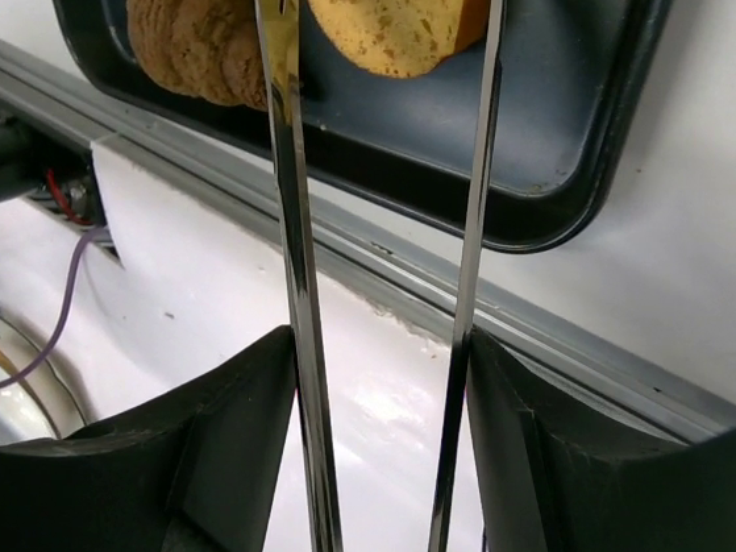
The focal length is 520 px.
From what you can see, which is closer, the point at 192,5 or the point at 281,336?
the point at 281,336

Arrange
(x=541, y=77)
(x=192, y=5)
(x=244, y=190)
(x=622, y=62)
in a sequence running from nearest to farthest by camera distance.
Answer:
(x=622, y=62) < (x=541, y=77) < (x=192, y=5) < (x=244, y=190)

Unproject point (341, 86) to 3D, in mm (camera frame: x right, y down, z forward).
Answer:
(-12, -90, 245)

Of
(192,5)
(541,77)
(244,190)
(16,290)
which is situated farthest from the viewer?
(16,290)

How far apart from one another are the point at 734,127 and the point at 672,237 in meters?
0.043

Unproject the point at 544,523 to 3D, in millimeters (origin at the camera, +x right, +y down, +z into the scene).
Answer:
(23, 32, 66)

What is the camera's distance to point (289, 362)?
13.6cm

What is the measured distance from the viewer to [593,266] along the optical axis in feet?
0.683

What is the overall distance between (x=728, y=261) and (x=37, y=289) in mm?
758

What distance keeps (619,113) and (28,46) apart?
1.502ft

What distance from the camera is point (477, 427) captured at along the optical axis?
0.401ft

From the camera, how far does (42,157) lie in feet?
1.520

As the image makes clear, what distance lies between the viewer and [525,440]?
2.94 inches

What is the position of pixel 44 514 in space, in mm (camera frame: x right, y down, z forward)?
(-31, 23, 51)

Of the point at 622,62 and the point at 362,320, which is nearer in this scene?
the point at 622,62

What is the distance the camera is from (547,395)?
91mm

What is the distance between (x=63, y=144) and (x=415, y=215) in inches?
14.10

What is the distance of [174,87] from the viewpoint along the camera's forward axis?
262 mm

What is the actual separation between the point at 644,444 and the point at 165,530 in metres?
0.064

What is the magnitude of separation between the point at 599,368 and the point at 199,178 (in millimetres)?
283

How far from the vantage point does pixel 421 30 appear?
17.1 centimetres

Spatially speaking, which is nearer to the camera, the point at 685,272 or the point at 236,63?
the point at 685,272

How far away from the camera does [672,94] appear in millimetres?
163
